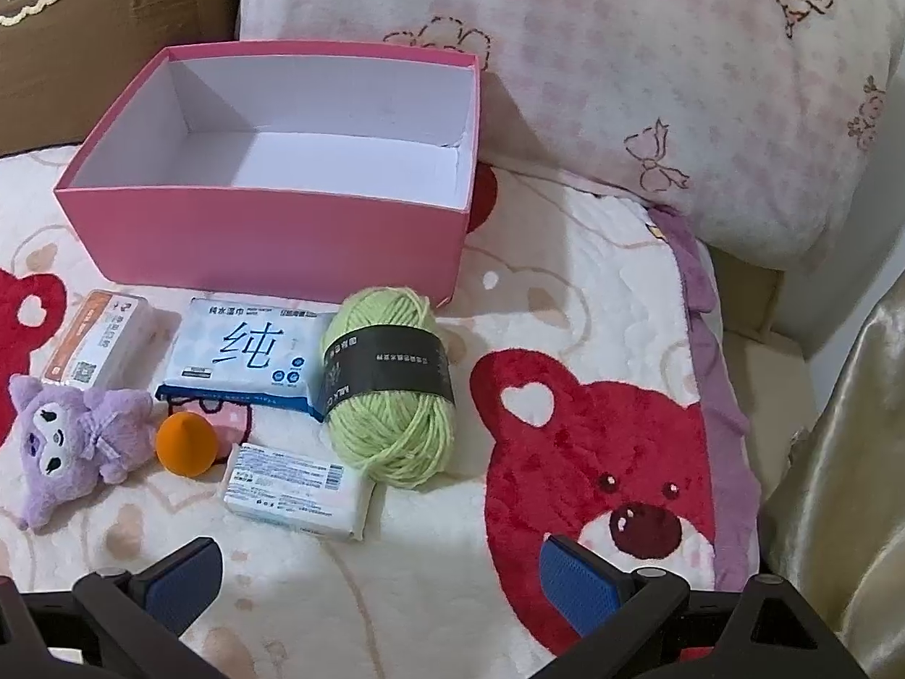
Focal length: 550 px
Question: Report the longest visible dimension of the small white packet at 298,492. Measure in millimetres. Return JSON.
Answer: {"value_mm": 87}

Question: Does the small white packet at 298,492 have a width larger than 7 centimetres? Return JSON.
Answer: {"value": false}

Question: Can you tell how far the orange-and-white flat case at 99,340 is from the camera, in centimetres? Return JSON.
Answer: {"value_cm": 35.0}

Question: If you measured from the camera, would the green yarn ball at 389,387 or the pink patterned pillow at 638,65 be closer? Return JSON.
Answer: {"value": "green yarn ball"}

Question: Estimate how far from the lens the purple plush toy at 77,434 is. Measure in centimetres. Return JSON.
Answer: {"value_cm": 30.6}

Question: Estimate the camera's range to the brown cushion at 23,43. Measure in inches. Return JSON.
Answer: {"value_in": 14.4}

